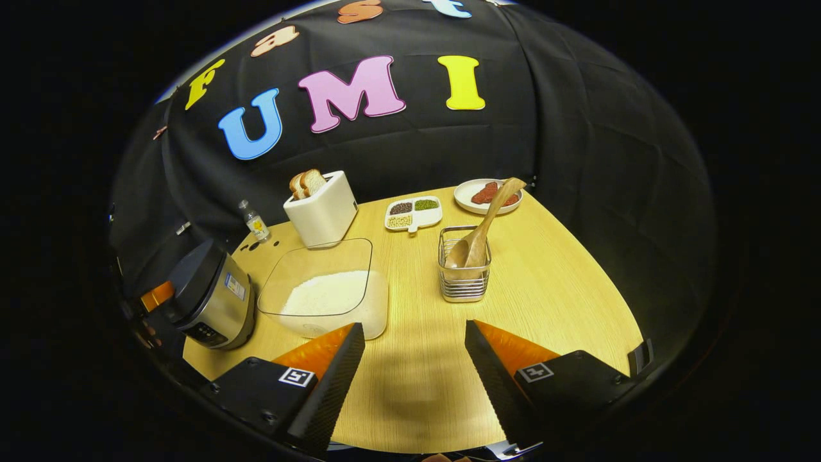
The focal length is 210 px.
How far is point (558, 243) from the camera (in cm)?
38.4
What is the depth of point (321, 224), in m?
0.493
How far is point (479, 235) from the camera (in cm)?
31.3
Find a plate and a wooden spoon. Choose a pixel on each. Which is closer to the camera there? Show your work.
Plate: pixel (423, 217), depth ~ 55.7 cm
Wooden spoon: pixel (465, 257), depth ~ 31.4 cm
Depths: 31.4 < 55.7
Answer: wooden spoon
